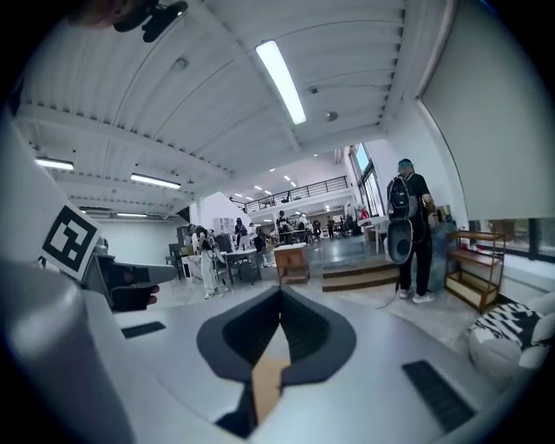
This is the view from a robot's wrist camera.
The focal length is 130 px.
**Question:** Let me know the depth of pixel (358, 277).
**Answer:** It's about 190.5 centimeters away.

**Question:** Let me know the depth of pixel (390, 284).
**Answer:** It's about 154.9 centimeters away.

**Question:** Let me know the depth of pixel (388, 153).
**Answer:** It's about 220.4 centimeters away.

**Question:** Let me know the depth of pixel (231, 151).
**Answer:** It's about 243.4 centimeters away.

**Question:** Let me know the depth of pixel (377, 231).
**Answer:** It's about 244.4 centimeters away.

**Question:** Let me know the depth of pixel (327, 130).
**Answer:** It's about 224.6 centimeters away.

